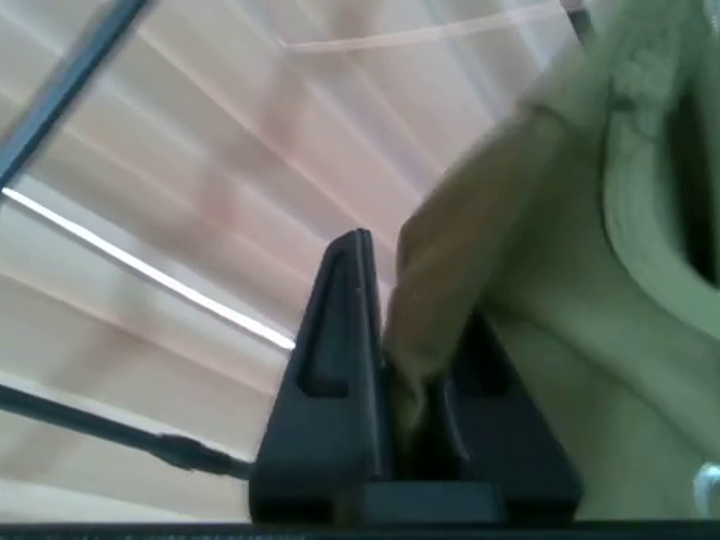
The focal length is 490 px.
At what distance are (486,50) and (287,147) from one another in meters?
0.403

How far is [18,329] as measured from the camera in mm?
646

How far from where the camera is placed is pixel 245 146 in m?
0.704

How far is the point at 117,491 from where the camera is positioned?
2.726 feet

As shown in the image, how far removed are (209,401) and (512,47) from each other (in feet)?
2.725

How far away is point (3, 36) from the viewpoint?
0.512m

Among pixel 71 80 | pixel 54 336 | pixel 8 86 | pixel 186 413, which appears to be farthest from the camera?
pixel 186 413

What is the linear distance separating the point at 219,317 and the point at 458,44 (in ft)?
1.966

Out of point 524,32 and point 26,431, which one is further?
point 524,32

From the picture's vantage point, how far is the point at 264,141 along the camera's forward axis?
71.7cm

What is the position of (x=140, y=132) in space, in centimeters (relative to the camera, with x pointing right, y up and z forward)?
(-28.2, 17.7, 62.1)

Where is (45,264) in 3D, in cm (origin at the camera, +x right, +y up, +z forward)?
(-41.0, 0.7, 62.6)

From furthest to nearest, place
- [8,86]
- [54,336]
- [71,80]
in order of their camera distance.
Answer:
1. [54,336]
2. [8,86]
3. [71,80]

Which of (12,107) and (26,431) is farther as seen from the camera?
(26,431)

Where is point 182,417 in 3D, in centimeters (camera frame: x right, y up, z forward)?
(-30.7, -25.4, 83.9)

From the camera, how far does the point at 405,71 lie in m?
0.793

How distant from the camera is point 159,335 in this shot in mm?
758

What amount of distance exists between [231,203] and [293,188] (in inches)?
3.96

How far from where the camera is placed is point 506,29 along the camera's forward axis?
0.862 metres

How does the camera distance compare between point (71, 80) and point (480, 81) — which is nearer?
point (71, 80)

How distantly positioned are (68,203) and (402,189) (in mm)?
529

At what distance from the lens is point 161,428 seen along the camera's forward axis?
818 millimetres

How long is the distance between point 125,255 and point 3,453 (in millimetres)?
353
